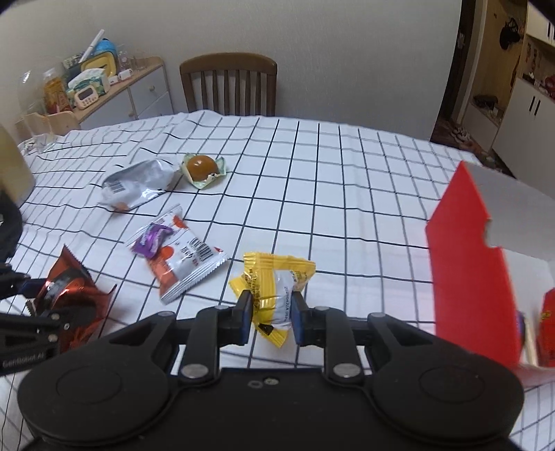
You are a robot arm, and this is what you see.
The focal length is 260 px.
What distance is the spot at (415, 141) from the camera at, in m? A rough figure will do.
0.43 m

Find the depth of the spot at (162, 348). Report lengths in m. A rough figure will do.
0.07 m

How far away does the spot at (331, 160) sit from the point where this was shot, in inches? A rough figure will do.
15 in

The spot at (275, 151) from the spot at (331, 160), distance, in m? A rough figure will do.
0.09 m

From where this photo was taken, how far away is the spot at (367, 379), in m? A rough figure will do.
0.05 m

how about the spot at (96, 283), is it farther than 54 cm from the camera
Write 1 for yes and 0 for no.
0

